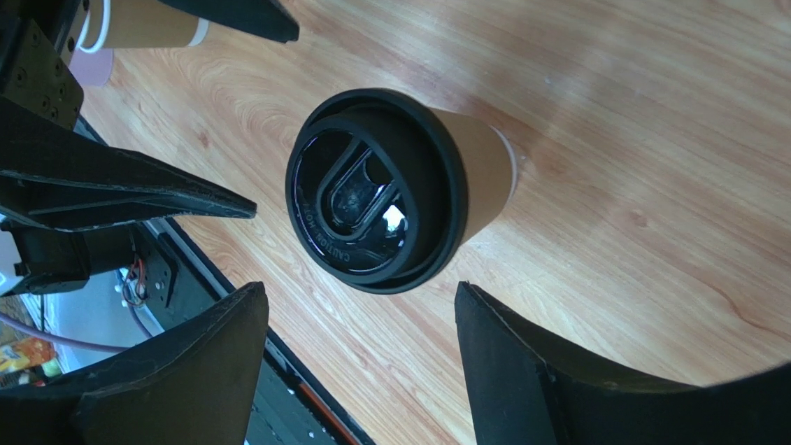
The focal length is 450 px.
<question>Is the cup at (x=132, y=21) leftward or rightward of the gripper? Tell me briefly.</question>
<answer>From what I can see, left.</answer>
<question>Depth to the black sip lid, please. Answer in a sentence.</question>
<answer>The depth is 0.178 m.</answer>
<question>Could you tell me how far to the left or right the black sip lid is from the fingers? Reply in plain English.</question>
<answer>0.006 m to the right to line up with the black sip lid.</answer>
